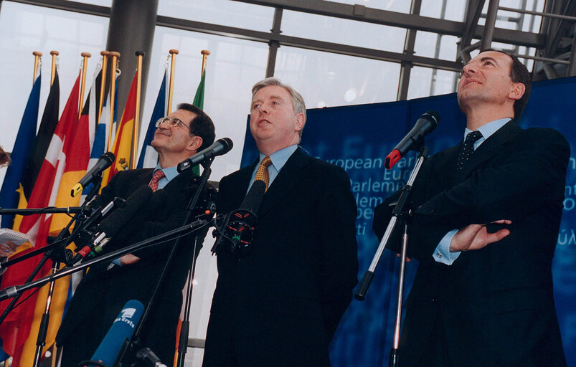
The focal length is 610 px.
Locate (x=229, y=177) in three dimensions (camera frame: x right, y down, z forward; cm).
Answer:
(-26, -3, 273)

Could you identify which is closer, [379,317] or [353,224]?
[353,224]

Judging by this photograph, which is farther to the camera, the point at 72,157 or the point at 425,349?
the point at 72,157

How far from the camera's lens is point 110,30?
655 centimetres

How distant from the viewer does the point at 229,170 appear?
669cm

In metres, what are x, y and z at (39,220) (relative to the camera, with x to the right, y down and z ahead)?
(-1.89, 0.28, 4.66)

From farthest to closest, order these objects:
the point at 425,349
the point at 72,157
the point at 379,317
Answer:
the point at 72,157
the point at 379,317
the point at 425,349

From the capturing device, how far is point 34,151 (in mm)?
5121

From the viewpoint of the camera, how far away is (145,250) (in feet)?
8.89

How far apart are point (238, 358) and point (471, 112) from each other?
1.25 m

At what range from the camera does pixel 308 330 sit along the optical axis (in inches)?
88.5

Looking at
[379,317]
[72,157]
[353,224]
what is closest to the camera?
[353,224]

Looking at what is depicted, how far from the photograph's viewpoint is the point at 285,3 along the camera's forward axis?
705 cm

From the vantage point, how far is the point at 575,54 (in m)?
6.23

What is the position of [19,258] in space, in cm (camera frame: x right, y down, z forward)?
(-106, 30, 242)

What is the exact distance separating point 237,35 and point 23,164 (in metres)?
2.96

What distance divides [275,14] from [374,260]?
18.9ft

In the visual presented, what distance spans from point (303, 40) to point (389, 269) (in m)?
4.25

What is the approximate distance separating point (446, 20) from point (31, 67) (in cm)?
474

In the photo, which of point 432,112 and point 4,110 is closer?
point 432,112

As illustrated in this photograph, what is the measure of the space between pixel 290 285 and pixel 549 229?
0.92 m

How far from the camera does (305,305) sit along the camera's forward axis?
227 centimetres

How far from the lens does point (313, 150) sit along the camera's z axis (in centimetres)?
390
